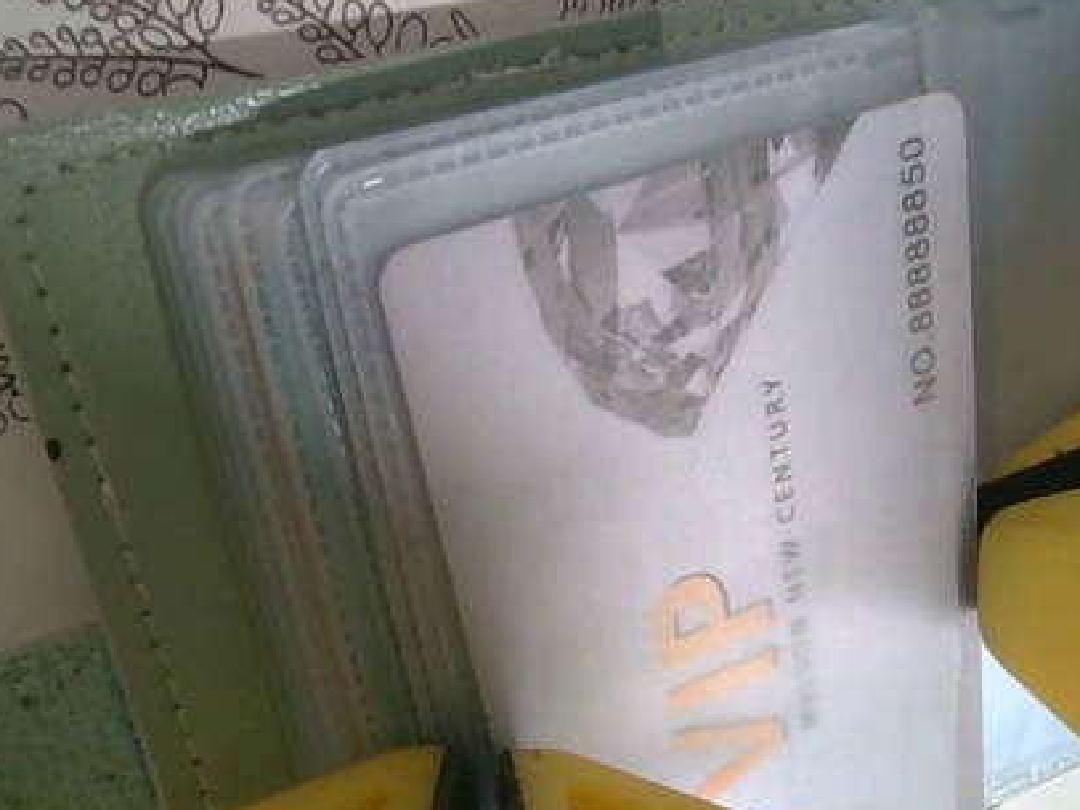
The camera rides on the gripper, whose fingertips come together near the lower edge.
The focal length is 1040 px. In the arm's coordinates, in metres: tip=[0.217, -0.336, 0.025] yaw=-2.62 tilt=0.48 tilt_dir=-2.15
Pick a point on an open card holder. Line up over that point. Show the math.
Open card holder: pixel (80, 442)
Spot straight below the gripper: (433, 737)
Offset right in the image: about -0.030 m
Offset up in the image: about 0.034 m
Image right, in the arm's axes = (cos(yaw), sin(yaw)) = (cos(-2.62), sin(-2.62)) = (-0.867, -0.498)
Image up, in the arm's axes = (-sin(yaw), cos(yaw)) = (0.498, -0.867)
Move = offset right * image right + offset up * image up = -0.030 * (-0.867, -0.498) + 0.034 * (0.498, -0.867) = (0.043, -0.015) m
Target = tip + move = (0.217, -0.336) + (0.043, -0.015) = (0.260, -0.351) m
Length of the move = sqrt(0.043^2 + (-0.015)^2) = 0.046 m
Already lined up (within 0.02 m)? 0.046 >= 0.02, so no
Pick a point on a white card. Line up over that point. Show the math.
White card: pixel (717, 574)
Spot straight below the gripper: (433, 737)
Offset right in the image: about 0.022 m
Offset up in the image: about 0.018 m
Image right, in the arm's axes = (cos(yaw), sin(yaw)) = (cos(-2.62), sin(-2.62)) = (-0.867, -0.498)
Image up, in the arm's axes = (-sin(yaw), cos(yaw)) = (0.498, -0.867)
Move = offset right * image right + offset up * image up = 0.022 * (-0.867, -0.498) + 0.018 * (0.498, -0.867) = (-0.010, -0.027) m
Target = tip + move = (0.217, -0.336) + (-0.010, -0.027) = (0.207, -0.363) m
Length of the move = sqrt((-0.010)^2 + (-0.027)^2) = 0.029 m
Already lined up (within 0.02 m)? 0.029 >= 0.02, so no
